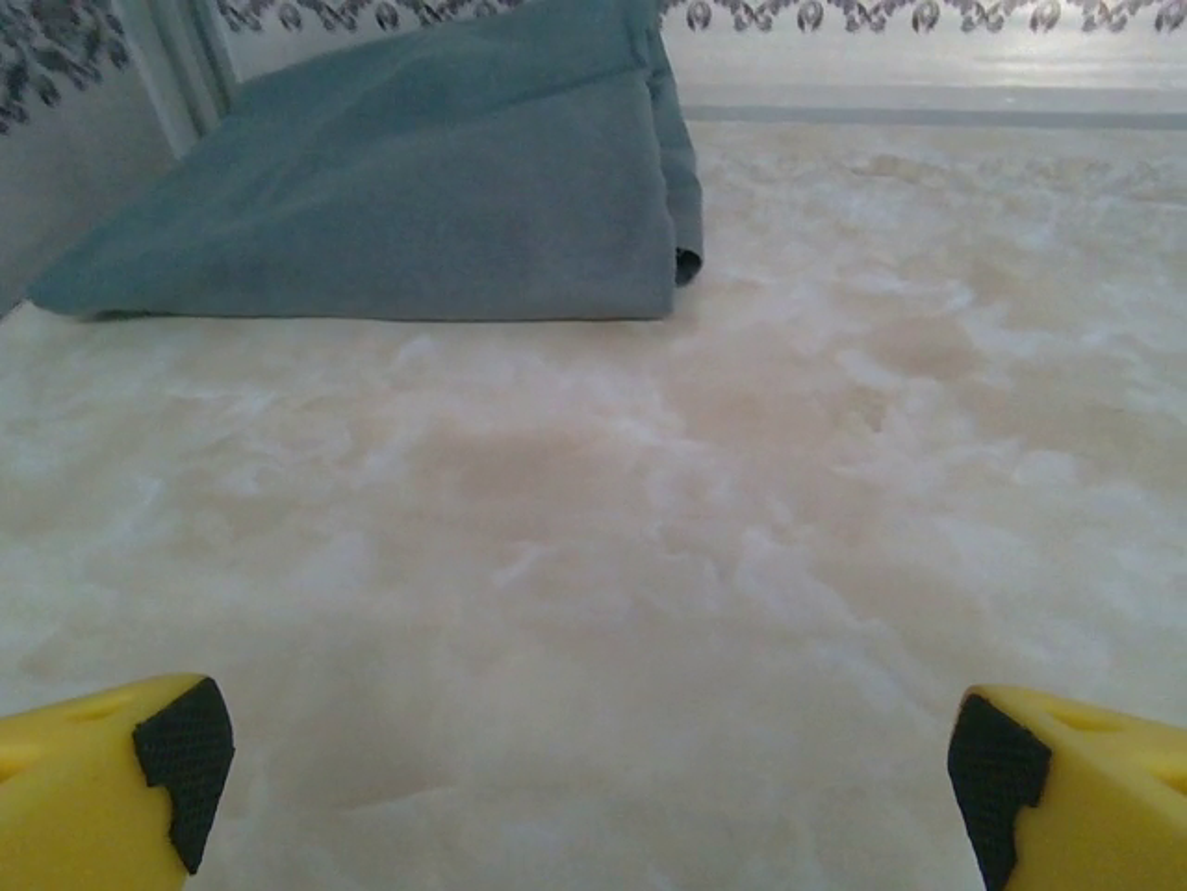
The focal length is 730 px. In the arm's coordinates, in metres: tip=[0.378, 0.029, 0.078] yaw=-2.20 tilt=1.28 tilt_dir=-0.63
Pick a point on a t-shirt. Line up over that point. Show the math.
T-shirt: pixel (410, 186)
Going straight down, the gripper lands at: (588, 884)
Error right in the image ≈ -0.067 m
Error up in the image ≈ 0.222 m
Image right, in the arm's axes = (cos(yaw), sin(yaw)) = (cos(-2.20), sin(-2.20)) = (-0.589, -0.808)
Image up, in the arm's axes = (-sin(yaw), cos(yaw)) = (0.808, -0.589)
Move = error right · image right + error up · image up = -0.067 · (-0.589, -0.808) + 0.222 · (0.808, -0.589) = (0.219, -0.077) m
Target = tip + move = (0.378, 0.029) + (0.219, -0.077) = (0.597, -0.048) m
Distance to move = √(0.219² + (-0.077)²) = 0.232 m
Lined up to begin with (within 0.02 m)? 0.232 ≥ 0.02, so no
